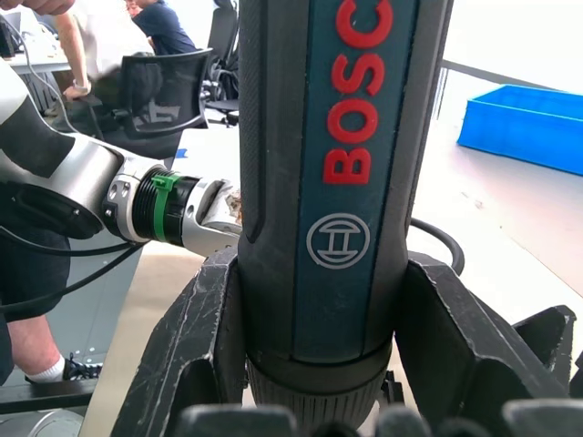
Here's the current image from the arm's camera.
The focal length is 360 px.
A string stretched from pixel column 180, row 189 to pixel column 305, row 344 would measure 0.202 m.
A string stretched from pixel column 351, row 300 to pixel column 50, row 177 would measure 0.258 m.
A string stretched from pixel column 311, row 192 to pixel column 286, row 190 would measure 0.004 m.
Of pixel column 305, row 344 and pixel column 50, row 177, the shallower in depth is pixel column 305, row 344.
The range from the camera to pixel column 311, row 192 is 0.061 m.
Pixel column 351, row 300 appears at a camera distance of 0.070 m.
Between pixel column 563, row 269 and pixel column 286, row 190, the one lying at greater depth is pixel column 563, row 269.
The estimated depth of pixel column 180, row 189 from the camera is 0.254 m.
